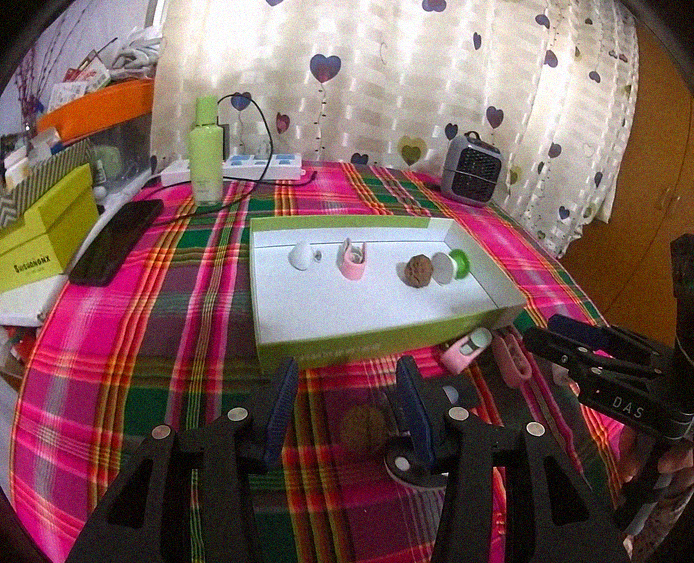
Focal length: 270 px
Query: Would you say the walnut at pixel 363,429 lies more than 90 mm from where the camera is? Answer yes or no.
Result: Yes
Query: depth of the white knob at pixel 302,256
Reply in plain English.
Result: About 236 mm.
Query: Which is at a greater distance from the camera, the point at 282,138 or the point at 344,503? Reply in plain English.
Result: The point at 282,138, it's more distant.
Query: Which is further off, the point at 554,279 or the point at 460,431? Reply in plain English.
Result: That's the point at 554,279.
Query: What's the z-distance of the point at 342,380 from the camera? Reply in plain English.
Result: Roughly 175 mm from the viewpoint.
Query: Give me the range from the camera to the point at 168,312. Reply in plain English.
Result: I'd say 188 mm.
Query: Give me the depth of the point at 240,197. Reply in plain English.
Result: Its depth is about 348 mm.
